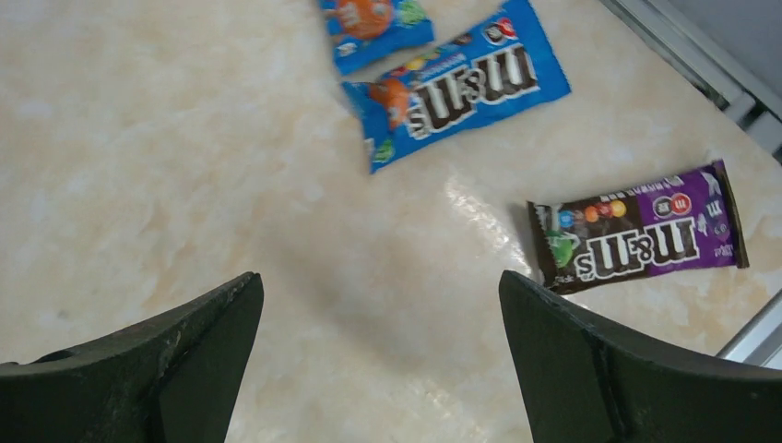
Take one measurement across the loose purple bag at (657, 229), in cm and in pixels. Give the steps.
Real size ≈ 11.2 cm
Opposite edges: (537, 256), (737, 212)
Size in pixels = √((737 - 537)² + (256 - 212)²) = 205 px
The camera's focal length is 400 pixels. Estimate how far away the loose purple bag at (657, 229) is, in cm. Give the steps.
Distance from the camera = focal length · real size / size in pixels = 400 · 11.2 / 205 = 21.9 cm
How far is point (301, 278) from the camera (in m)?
0.246
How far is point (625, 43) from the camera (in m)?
0.245
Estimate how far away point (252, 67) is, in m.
0.252
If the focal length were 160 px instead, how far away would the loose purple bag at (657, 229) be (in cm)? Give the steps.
Distance from the camera = focal length · real size / size in pixels = 160 · 11.2 / 205 = 8.7 cm
